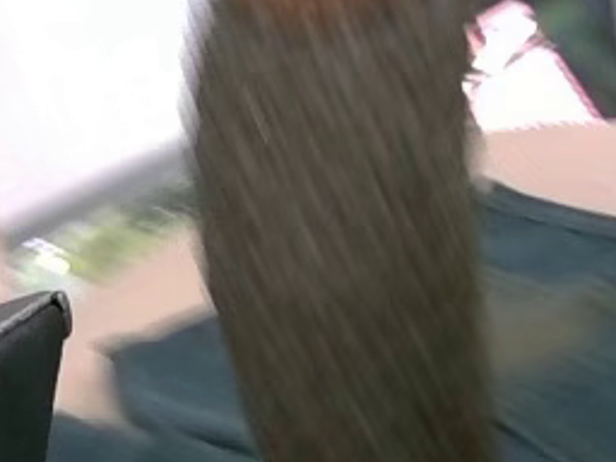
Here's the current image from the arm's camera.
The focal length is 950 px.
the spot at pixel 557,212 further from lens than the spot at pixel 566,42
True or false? False
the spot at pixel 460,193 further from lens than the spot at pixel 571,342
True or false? False
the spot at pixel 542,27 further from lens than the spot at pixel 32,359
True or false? True
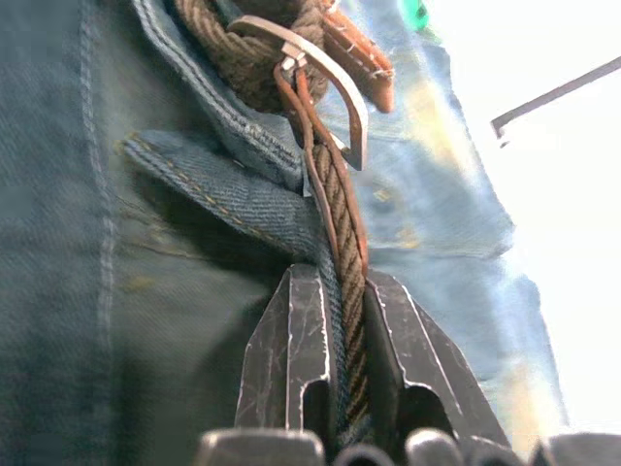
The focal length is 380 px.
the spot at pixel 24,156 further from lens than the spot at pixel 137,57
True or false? False
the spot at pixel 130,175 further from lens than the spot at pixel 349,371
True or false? True
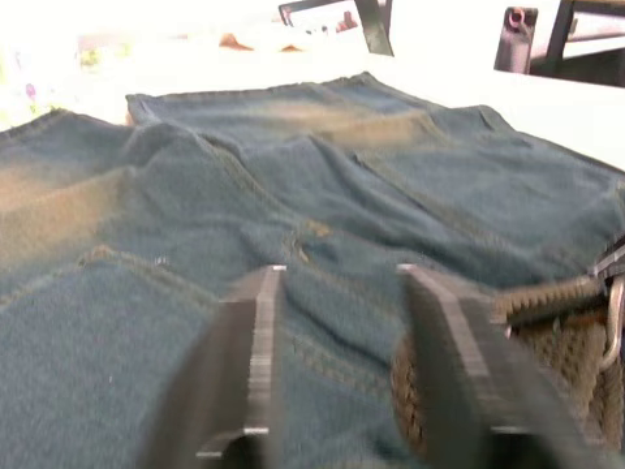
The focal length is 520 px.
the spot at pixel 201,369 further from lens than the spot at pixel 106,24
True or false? False
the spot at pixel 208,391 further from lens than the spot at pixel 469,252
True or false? False
